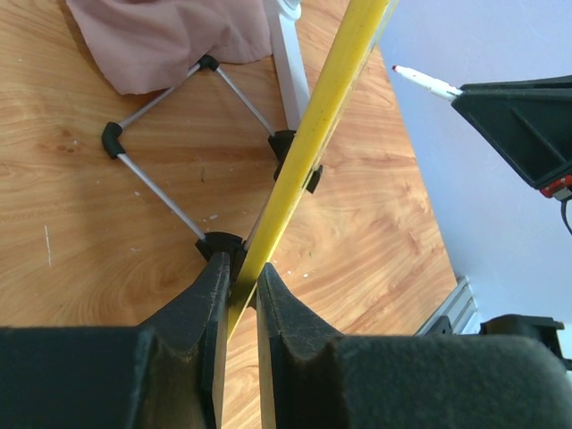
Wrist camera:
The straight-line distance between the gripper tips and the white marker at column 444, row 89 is 21.6 cm.
